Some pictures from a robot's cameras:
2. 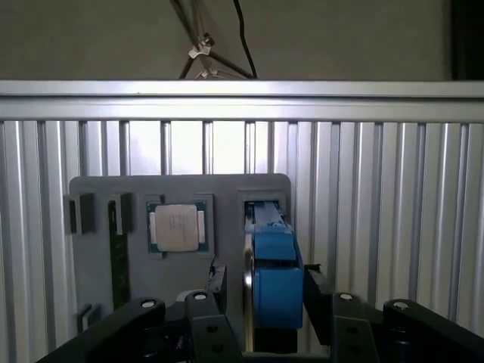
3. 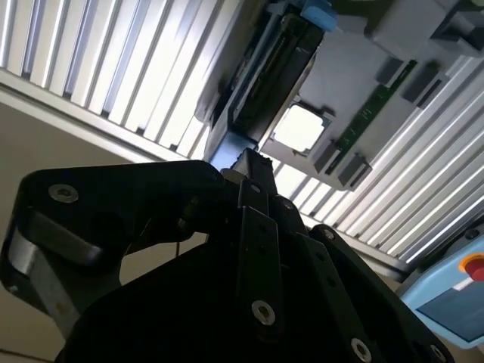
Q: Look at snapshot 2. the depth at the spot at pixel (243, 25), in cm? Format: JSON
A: {"result_cm": 105.4}
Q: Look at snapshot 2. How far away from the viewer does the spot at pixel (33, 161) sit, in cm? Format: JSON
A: {"result_cm": 28.1}
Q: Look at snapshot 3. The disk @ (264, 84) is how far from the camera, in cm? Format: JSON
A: {"result_cm": 15.5}
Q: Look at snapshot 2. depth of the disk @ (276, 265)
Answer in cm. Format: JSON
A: {"result_cm": 13.8}
